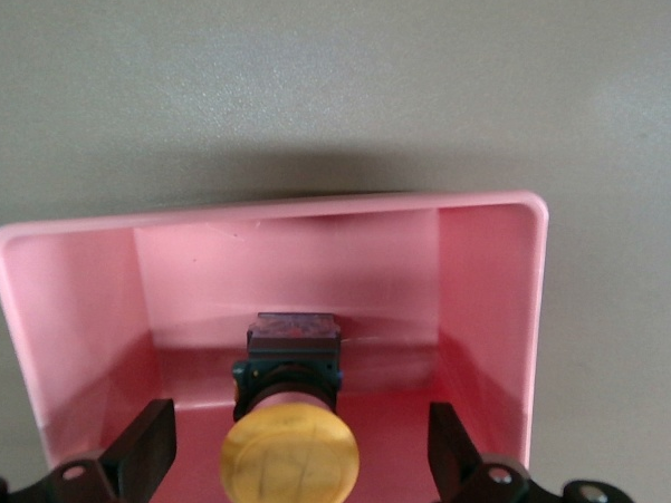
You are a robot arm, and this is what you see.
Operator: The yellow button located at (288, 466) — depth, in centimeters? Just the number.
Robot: 11.5
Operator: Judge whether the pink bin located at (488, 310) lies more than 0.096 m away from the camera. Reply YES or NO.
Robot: YES
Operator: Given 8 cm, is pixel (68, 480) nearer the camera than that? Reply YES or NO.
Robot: NO
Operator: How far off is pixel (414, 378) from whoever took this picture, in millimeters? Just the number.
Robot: 205
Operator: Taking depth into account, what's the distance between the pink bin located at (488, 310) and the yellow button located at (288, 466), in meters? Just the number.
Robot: 0.085
